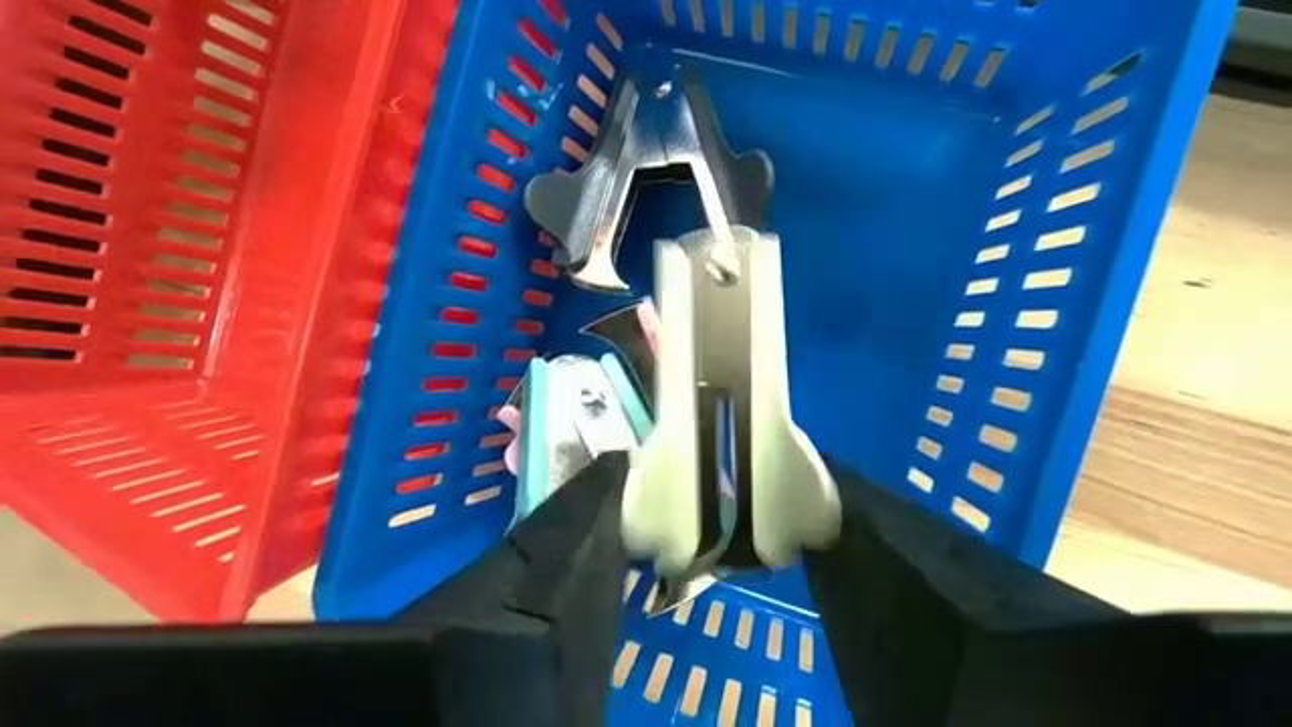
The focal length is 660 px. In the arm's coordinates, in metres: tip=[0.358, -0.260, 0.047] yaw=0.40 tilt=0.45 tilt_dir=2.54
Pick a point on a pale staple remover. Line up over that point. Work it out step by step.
Pale staple remover: pixel (709, 394)
Going straight down, the gripper lands at: (721, 474)
Error right in the image ≈ -0.001 m
Error up in the image ≈ 0.013 m
Image right, in the arm's axes = (cos(yaw), sin(yaw)) = (cos(0.40), sin(0.40)) = (0.921, 0.389)
Image up, in the arm's axes = (-sin(yaw), cos(yaw)) = (-0.389, 0.921)
Move = error right × image right + error up × image up = -0.001 × (0.921, 0.389) + 0.013 × (-0.389, 0.921) = (-0.006, 0.012) m
Target = tip + move = (0.358, -0.260) + (-0.006, 0.012) = (0.352, -0.248) m
Distance to move = √((-0.006)² + 0.012²) = 0.013 m
Lined up already (within 0.02 m)? 0.013 < 0.02, so yes
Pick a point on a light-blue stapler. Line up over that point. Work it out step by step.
Light-blue stapler: pixel (576, 412)
Going straight down, the gripper lands at: (721, 474)
Error right in the image ≈ -0.032 m
Error up in the image ≈ 0.008 m
Image right, in the arm's axes = (cos(yaw), sin(yaw)) = (cos(0.40), sin(0.40)) = (0.921, 0.389)
Image up, in the arm's axes = (-sin(yaw), cos(yaw)) = (-0.389, 0.921)
Move = error right × image right + error up × image up = -0.032 × (0.921, 0.389) + 0.008 × (-0.389, 0.921) = (-0.033, -0.005) m
Target = tip + move = (0.358, -0.260) + (-0.033, -0.005) = (0.325, -0.265) m
Distance to move = √((-0.033)² + (-0.005)²) = 0.033 m
Lined up already (within 0.02 m)? 0.033 ≥ 0.02, so no
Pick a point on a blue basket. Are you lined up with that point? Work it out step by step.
Blue basket: pixel (1010, 303)
Going straight down, the gripper lands at: (721, 474)
Error right in the image ≈ 0.051 m
Error up in the image ≈ 0.030 m
Image right, in the arm's axes = (cos(yaw), sin(yaw)) = (cos(0.40), sin(0.40)) = (0.921, 0.389)
Image up, in the arm's axes = (-sin(yaw), cos(yaw)) = (-0.389, 0.921)
Move = error right × image right + error up × image up = 0.051 × (0.921, 0.389) + 0.030 × (-0.389, 0.921) = (0.035, 0.047) m
Target = tip + move = (0.358, -0.260) + (0.035, 0.047) = (0.393, -0.213) m
Distance to move = √(0.035² + 0.047²) = 0.059 m
Lined up (within 0.02 m)? 0.059 ≥ 0.02, so no
